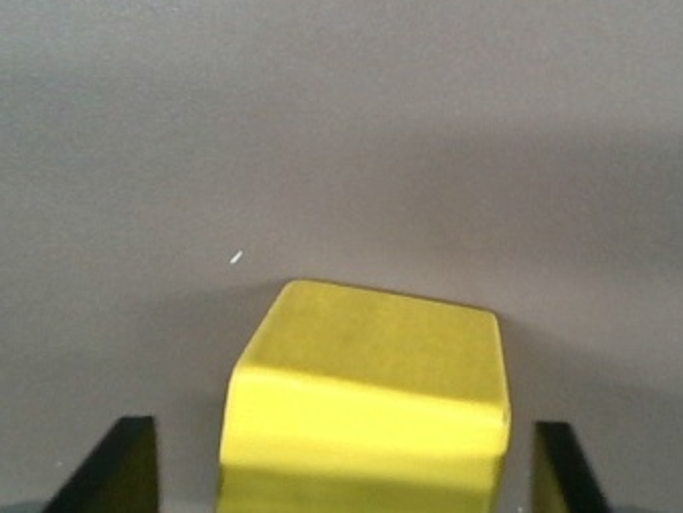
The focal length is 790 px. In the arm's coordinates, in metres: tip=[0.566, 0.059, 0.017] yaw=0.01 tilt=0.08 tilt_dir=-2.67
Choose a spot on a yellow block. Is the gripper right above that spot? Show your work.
Yellow block: pixel (360, 479)
Where the gripper would land: (351, 453)
Error right in the image ≈ 0.005 m
Error up in the image ≈ 0.011 m (as if seen from straight overhead; perspective puts the point's pixel below the landing spot)
Image right, in the arm's axes = (cos(yaw), sin(yaw)) = (cos(0.01), sin(0.01)) = (1.000, 0.010)
Image up, in the arm's axes = (-sin(yaw), cos(yaw)) = (-0.010, 1.000)
Move = error right × image right + error up × image up = 0.005 × (1.000, 0.010) + 0.011 × (-0.010, 1.000) = (0.005, 0.011) m
Target = tip + move = (0.566, 0.059) + (0.005, 0.011) = (0.571, 0.070) m
Length of the move = √(0.005² + 0.011²) = 0.012 m
Lined up (within 0.02 m)? 0.012 < 0.02, so yes
